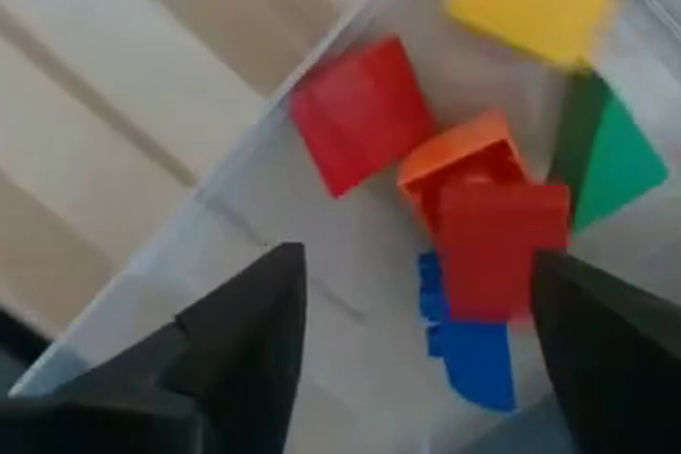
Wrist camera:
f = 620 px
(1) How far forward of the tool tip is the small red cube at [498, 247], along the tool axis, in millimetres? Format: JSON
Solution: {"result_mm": 47}
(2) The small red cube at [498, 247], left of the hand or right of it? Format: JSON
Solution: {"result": "right"}
